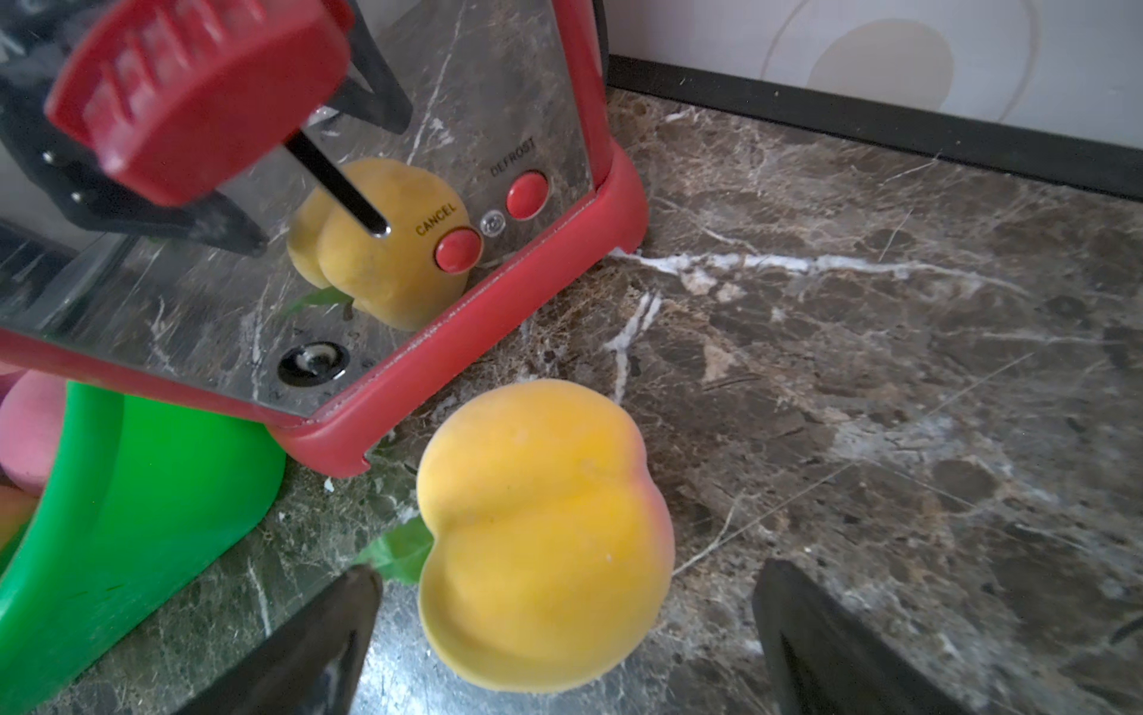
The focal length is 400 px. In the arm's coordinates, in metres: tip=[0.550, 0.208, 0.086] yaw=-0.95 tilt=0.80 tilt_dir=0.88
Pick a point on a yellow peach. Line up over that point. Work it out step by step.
Yellow peach: pixel (545, 577)
Going straight down, the gripper lands at: (571, 582)
Error right in the picture ≈ -0.006 m
Error up in the picture ≈ 0.002 m
Picture right, in the arm's axes = (cos(yaw), sin(yaw)) = (cos(-0.95), sin(-0.95)) = (0.582, -0.813)
Picture up, in the arm's axes = (-sin(yaw), cos(yaw)) = (0.813, 0.582)
Move = error right * picture right + error up * picture up = -0.006 * (0.582, -0.813) + 0.002 * (0.813, 0.582) = (-0.002, 0.006) m
Target = tip + move = (0.550, 0.208) + (-0.002, 0.006) = (0.548, 0.214) m
Length of the move = sqrt((-0.002)^2 + 0.006^2) = 0.006 m
Lined up already (within 0.02 m)? 0.006 < 0.02, so yes
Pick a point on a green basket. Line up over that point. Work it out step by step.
Green basket: pixel (164, 482)
Going straight down, the gripper lands at: (571, 582)
Error right in the picture ≈ -0.158 m
Error up in the picture ≈ 0.021 m
Picture right, in the arm's axes = (cos(yaw), sin(yaw)) = (cos(-0.95), sin(-0.95)) = (0.582, -0.813)
Picture up, in the arm's axes = (-sin(yaw), cos(yaw)) = (0.813, 0.582)
Move = error right * picture right + error up * picture up = -0.158 * (0.582, -0.813) + 0.021 * (0.813, 0.582) = (-0.075, 0.141) m
Target = tip + move = (0.550, 0.208) + (-0.075, 0.141) = (0.475, 0.349) m
Length of the move = sqrt((-0.075)^2 + 0.141^2) = 0.160 m
Lined up already (within 0.02 m)? 0.160 >= 0.02, so no
